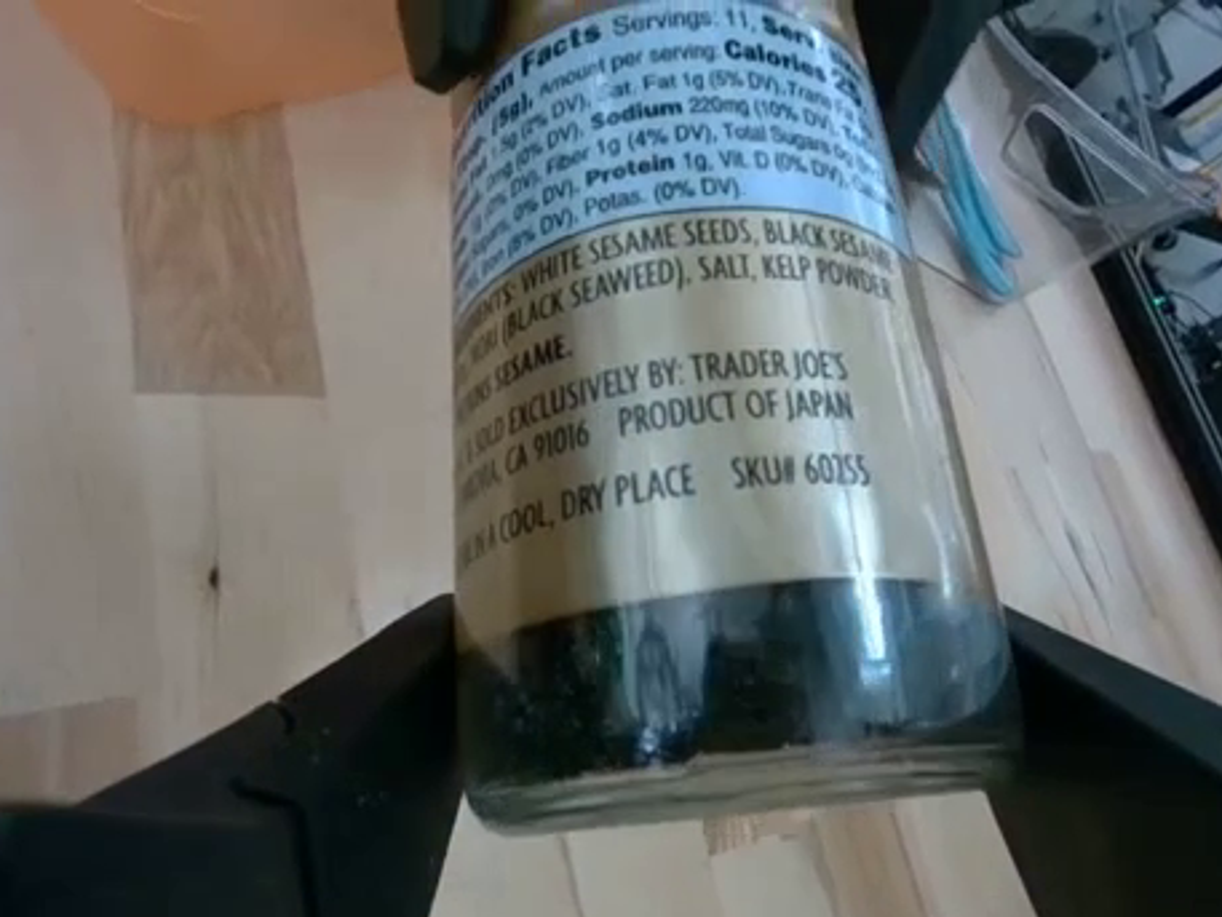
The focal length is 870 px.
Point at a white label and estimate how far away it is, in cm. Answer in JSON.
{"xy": [677, 108], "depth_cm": 8.7}
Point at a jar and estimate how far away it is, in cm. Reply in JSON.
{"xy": [731, 632], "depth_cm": 7.1}
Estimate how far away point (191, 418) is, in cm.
22.1
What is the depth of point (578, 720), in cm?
7.3
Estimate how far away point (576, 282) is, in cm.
8.4
